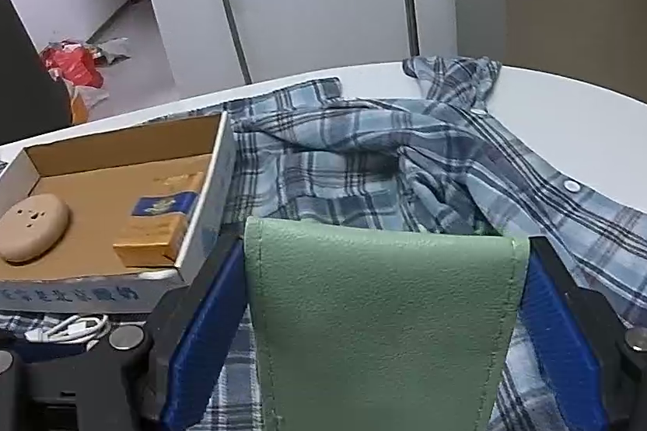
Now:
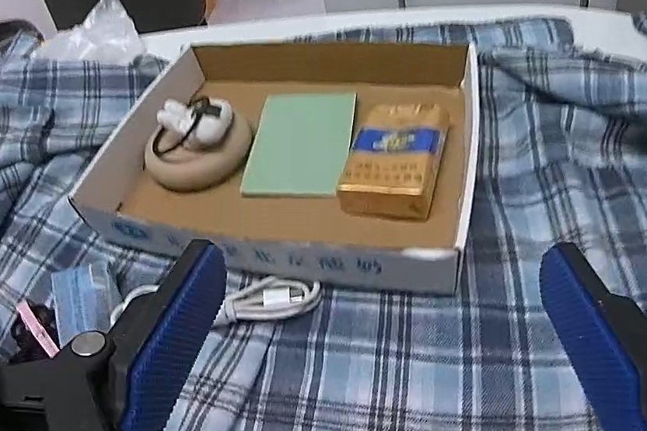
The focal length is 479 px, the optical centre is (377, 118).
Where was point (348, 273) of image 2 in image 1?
[120, 302]
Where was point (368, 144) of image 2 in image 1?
[142, 210]
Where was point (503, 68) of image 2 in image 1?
[261, 130]
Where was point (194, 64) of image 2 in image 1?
[27, 163]
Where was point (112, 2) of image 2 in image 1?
out of view
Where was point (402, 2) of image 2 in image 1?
hidden
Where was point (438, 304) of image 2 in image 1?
hidden
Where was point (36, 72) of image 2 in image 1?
out of view
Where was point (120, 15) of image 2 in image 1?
out of view
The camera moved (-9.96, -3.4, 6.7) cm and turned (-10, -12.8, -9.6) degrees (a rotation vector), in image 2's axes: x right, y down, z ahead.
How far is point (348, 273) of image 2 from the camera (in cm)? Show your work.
In image 1: (120, 302)
Lens distortion: too large to triangulate
Depth ≈ 23.3 cm
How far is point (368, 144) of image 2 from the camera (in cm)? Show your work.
In image 1: (142, 210)
Lens distortion: too large to triangulate
Depth ≈ 30.2 cm
